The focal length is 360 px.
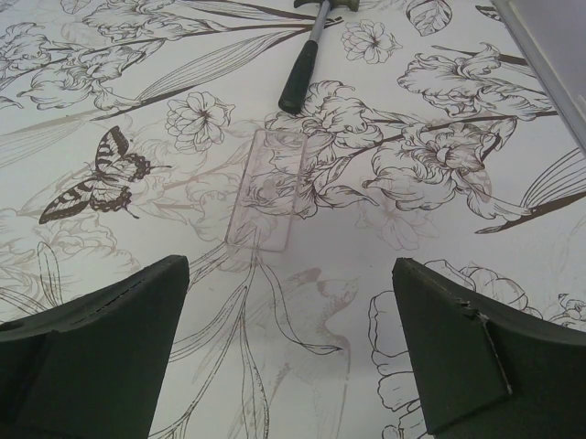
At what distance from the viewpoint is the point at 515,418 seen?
0.230 ft

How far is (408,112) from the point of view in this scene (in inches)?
11.46

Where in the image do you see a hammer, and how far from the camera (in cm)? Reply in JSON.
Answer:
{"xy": [306, 57], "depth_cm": 30.7}

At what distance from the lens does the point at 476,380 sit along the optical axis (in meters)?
0.083

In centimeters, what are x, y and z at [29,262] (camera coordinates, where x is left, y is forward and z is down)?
(16.9, 22.6, 2.6)

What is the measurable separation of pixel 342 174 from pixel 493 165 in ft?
0.374

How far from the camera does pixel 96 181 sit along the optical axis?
0.256 meters

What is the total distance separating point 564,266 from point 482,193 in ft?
0.222

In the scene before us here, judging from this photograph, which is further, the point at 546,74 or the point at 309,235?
the point at 546,74

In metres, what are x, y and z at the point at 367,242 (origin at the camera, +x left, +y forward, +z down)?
(-0.047, 0.234, 0.014)

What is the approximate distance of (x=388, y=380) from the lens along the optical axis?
19.4 centimetres

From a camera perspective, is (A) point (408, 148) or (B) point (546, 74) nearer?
(A) point (408, 148)

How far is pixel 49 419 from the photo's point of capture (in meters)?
0.069

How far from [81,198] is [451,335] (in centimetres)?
25.0

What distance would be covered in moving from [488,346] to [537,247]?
0.195 meters

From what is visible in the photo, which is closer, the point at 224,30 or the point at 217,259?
the point at 217,259

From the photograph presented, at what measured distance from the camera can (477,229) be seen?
0.786 ft

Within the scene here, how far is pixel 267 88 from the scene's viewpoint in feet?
0.996
